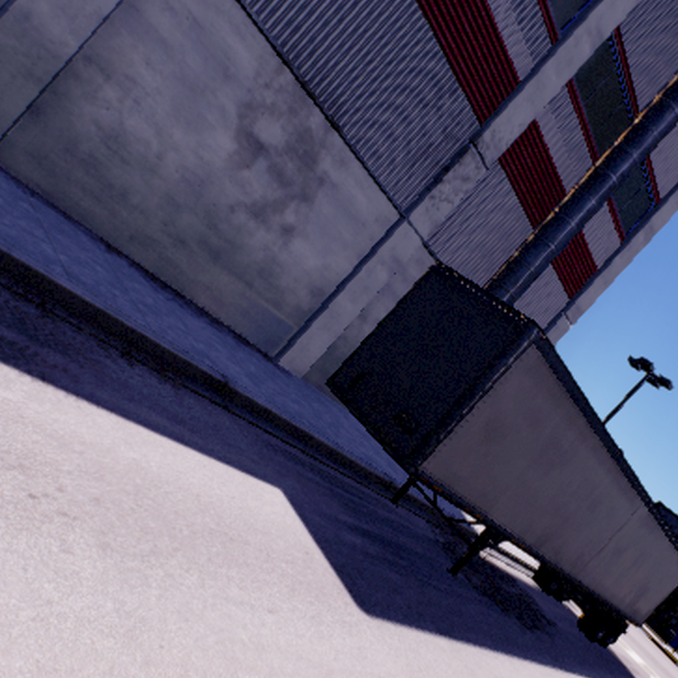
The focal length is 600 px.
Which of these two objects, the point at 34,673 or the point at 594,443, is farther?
the point at 594,443

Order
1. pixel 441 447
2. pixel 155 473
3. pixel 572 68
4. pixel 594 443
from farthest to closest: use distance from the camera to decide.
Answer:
pixel 572 68 → pixel 594 443 → pixel 441 447 → pixel 155 473

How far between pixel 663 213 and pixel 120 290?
744 inches

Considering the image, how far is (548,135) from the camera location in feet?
55.0

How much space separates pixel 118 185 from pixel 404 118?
6.39 m

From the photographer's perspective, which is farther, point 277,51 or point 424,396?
point 277,51

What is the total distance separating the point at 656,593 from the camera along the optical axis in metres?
17.1

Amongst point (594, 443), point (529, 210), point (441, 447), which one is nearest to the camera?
point (441, 447)

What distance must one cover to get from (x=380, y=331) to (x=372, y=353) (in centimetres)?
44

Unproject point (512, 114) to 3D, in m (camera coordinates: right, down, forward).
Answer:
(4.53, -5.65, 15.60)

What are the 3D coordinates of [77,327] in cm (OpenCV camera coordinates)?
(-306, -7, 782)

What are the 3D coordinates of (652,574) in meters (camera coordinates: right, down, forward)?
(9.40, 7.04, 16.03)

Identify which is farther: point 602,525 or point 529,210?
point 529,210

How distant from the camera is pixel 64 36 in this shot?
1086 centimetres

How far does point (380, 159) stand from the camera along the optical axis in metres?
14.7

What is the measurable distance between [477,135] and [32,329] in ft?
39.5

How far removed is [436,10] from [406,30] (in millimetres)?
837

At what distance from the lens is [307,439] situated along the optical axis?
36.4ft

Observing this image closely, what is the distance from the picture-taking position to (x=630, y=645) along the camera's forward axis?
23727mm

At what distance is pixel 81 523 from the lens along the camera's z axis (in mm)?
4270

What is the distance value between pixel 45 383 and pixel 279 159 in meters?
8.87

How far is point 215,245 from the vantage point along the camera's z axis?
542 inches

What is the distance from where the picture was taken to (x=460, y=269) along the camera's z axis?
1752 cm
